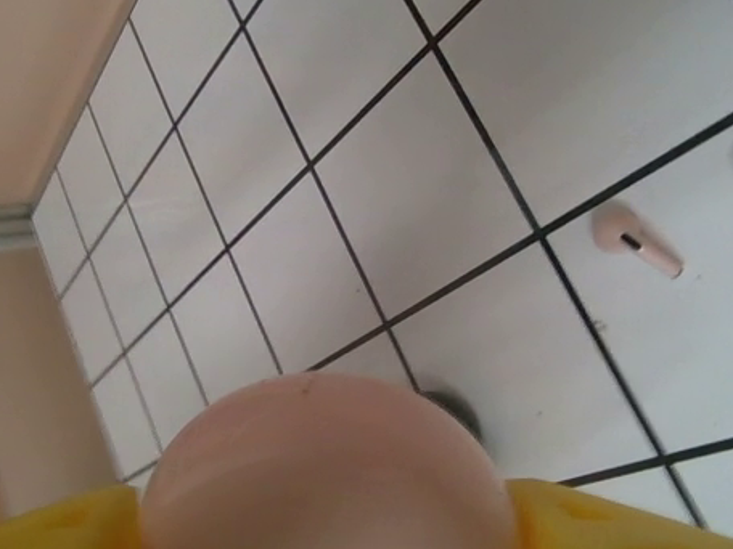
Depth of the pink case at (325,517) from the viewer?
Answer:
Approx. 7.8 centimeters.
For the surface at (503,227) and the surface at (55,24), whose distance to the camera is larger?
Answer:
The surface at (55,24).
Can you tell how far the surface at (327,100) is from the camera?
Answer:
Approx. 34.2 centimeters.
